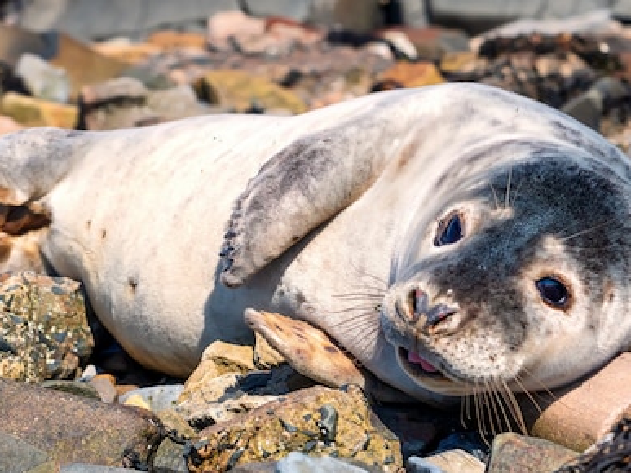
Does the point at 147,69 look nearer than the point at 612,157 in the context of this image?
No

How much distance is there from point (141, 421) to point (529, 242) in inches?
49.6

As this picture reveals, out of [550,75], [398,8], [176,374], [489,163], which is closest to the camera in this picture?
[489,163]

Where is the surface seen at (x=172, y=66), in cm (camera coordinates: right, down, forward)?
(-154, -183, 1408)

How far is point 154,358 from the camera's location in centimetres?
508

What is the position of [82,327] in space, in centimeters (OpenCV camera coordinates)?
(-90, 35, 509)

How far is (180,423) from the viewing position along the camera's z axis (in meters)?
4.06

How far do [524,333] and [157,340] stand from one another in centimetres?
177

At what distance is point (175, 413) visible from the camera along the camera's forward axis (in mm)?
4126

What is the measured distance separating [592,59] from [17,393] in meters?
9.19

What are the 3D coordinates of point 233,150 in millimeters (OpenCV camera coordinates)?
(-316, -332, 5081)

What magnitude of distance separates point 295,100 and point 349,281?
6.22 m

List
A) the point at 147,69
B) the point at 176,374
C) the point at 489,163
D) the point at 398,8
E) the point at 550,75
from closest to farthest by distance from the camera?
the point at 489,163
the point at 176,374
the point at 550,75
the point at 147,69
the point at 398,8

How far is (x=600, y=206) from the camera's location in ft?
13.1

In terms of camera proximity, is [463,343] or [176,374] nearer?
[463,343]

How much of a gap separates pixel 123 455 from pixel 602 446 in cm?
140

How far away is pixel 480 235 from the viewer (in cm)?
384

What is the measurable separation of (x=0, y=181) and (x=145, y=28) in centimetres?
1251

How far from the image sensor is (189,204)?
16.4ft

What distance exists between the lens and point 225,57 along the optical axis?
48.2ft

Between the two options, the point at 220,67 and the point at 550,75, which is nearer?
the point at 550,75

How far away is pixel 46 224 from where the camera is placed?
561 centimetres

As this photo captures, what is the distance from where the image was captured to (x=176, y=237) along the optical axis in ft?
16.3
